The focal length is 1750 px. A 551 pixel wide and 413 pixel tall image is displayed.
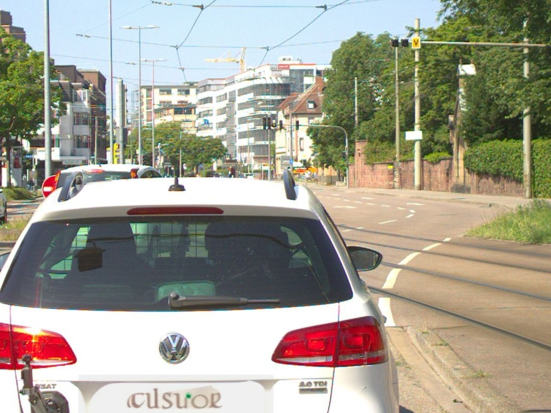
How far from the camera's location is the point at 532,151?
75.0 m

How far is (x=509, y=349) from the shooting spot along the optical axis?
45.7 feet

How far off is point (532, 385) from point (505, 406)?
3.20ft

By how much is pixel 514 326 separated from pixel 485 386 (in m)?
4.71

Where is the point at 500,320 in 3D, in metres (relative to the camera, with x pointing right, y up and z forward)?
(2.13, -1.07, 16.70)

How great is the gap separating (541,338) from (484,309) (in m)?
3.16

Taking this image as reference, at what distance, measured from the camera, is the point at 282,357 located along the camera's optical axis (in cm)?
603

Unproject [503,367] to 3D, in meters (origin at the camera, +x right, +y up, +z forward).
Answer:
(1.62, -1.14, 12.51)

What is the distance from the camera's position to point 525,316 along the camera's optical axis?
1728cm

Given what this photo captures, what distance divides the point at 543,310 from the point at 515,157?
2444 inches

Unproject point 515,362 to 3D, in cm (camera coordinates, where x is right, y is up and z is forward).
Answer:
(176, -114, 1294)

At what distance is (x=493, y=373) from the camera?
39.9 ft

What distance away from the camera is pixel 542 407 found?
34.4 feet

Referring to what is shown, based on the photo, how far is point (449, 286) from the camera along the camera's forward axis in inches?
865

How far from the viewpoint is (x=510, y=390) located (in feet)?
36.6

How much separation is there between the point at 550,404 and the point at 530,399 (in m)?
0.18

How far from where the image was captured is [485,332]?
15.6 m
